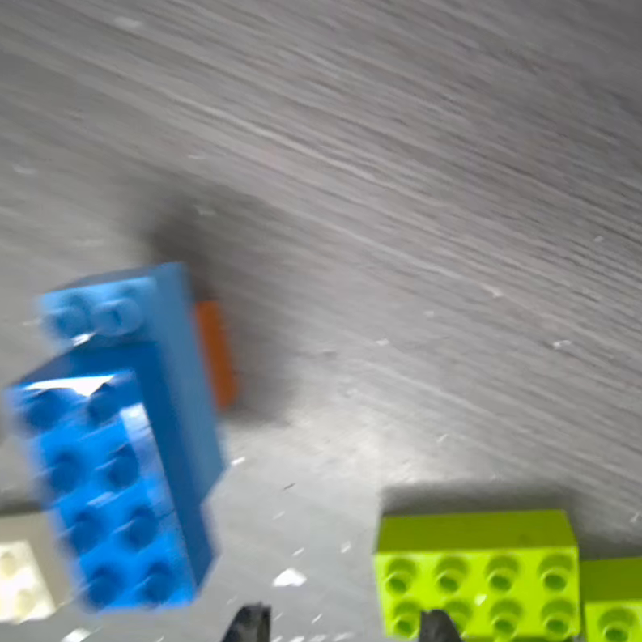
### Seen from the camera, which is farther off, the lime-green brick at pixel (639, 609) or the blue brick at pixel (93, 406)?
The lime-green brick is deeper.

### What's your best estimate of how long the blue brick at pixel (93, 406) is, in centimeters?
My estimate is 6.6 cm.

